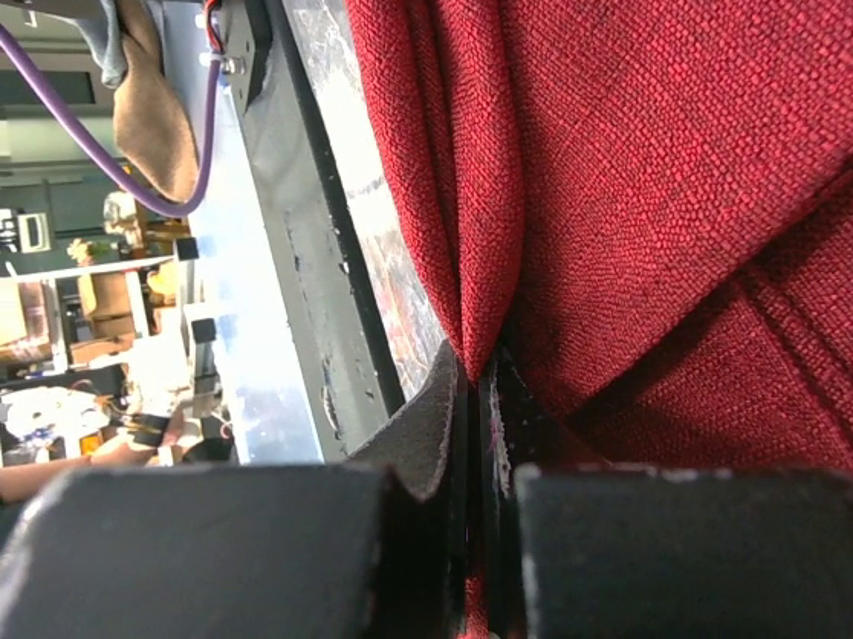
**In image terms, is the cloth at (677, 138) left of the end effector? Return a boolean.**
false

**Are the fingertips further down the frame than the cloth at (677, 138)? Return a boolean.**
true

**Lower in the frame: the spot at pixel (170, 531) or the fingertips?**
the spot at pixel (170, 531)

